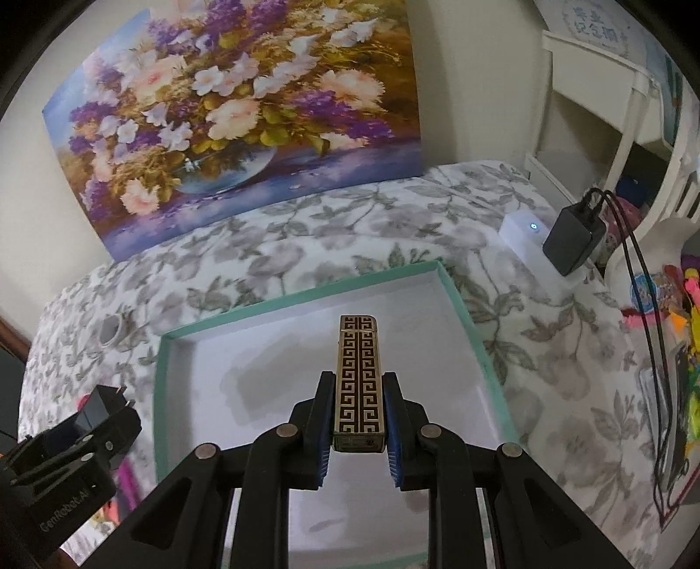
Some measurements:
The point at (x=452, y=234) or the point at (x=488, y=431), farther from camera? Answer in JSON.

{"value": "point at (x=452, y=234)"}

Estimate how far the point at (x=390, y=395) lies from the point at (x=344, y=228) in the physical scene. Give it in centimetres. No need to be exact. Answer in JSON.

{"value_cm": 25}

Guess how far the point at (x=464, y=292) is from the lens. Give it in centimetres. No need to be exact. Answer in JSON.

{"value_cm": 25}

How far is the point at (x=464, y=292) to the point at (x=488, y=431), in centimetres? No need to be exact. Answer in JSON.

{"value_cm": 13}

